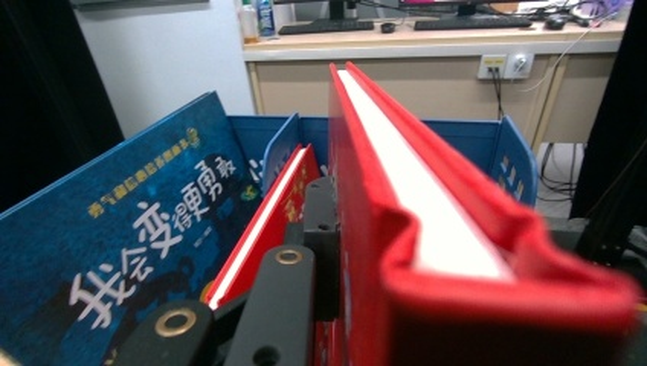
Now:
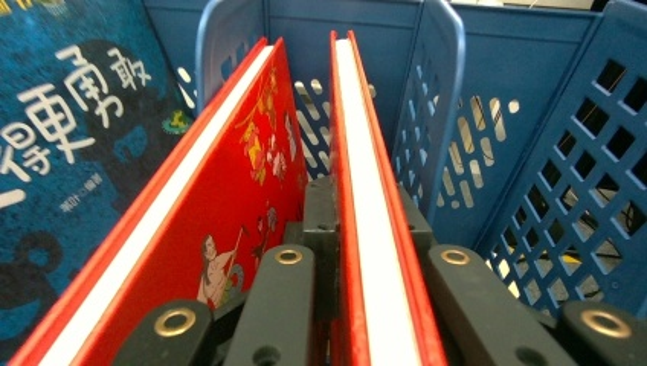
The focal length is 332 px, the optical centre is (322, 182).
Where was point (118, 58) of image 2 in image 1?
[220, 161]
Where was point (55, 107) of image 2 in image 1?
[194, 193]
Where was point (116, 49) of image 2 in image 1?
[219, 157]
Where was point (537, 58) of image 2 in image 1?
[470, 147]
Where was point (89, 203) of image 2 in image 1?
[205, 242]
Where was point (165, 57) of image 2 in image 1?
[243, 154]
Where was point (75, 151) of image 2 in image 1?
[201, 214]
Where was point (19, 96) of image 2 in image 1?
[181, 190]
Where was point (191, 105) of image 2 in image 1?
[257, 181]
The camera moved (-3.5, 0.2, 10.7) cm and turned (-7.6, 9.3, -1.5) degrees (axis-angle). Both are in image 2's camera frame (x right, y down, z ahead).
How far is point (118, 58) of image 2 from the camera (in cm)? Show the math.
Match in image 1: (220, 161)
Lens distortion: small
Corrected for the turn = (220, 161) rotated by (7.6, -9.3, 1.5) degrees = (156, 109)
Shift in y = 109 - 58 = 51 px
Pixels from centre = 109 - 182 = -73 px
Depth = (focal length × move down - pixels from centre × move ahead) / shift = (332 × 0.2 - (-73) × 10.7) / 51 = (66.4 - (-781.1)) / 51 = 847.5 / 51 = 16.6 cm
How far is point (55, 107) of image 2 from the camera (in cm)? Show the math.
Match in image 1: (194, 193)
Lens distortion: small
Corrected for the turn = (194, 193) rotated by (7.6, -9.3, 1.5) degrees = (127, 143)
Shift in x = 127 - 55 = 72 px
Pixels from centre = 127 - 322 = -195 px
Depth = (focal length × move right - pixels from centre × move ahead) / shift = (332 × (-3.5) - (-195) × 10.7) / 72 = (-1162 - (-2086.5)) / 72 = 924.5 / 72 = 12.8 cm
